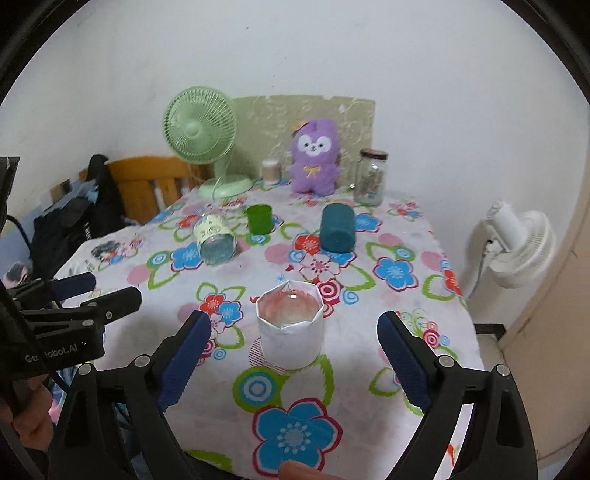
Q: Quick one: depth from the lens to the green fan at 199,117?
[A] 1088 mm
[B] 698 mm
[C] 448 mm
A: C
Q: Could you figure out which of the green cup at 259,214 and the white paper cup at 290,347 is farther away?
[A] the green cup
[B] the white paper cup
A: A
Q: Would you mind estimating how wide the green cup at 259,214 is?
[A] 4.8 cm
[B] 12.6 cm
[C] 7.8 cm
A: A
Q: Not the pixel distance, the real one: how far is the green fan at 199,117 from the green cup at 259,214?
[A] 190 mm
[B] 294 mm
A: B
